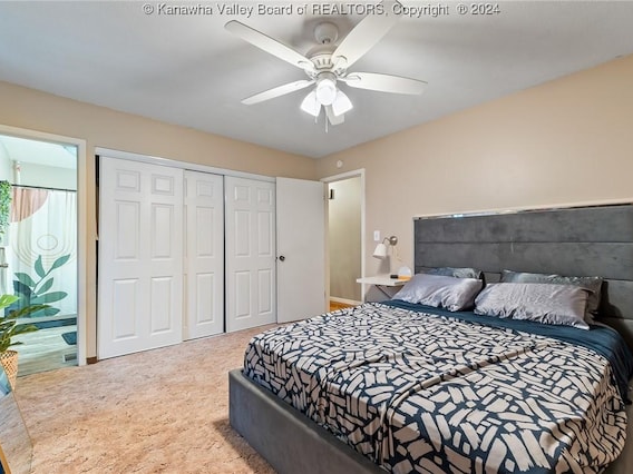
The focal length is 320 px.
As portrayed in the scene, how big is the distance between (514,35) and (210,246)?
3437mm

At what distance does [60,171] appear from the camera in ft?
14.7

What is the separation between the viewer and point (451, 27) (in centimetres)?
192

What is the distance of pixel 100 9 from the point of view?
1794 mm

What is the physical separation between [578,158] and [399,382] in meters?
2.41

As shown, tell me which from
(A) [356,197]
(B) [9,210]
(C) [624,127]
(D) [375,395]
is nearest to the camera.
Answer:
(D) [375,395]

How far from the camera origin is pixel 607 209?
2237mm

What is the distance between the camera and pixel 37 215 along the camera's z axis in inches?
164

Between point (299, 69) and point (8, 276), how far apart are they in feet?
13.6

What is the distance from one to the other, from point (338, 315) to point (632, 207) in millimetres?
2153

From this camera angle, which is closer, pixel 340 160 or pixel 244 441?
pixel 244 441

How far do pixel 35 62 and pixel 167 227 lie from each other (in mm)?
1702

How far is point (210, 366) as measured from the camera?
9.57 feet

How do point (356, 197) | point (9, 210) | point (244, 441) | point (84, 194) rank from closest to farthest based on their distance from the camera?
point (244, 441)
point (84, 194)
point (9, 210)
point (356, 197)

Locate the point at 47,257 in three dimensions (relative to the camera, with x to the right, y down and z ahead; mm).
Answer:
(-3447, 264, 4122)

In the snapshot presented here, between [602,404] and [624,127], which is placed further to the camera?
[624,127]

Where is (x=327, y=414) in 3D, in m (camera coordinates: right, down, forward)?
(0.05, 0.76, 1.36)

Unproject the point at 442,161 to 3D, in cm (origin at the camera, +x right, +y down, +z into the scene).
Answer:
(133, -79, 333)

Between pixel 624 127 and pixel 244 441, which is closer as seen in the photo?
pixel 244 441

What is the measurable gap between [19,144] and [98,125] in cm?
138

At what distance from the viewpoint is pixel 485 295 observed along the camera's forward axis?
2430 mm

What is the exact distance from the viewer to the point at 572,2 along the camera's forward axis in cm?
171

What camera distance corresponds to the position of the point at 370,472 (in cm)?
111
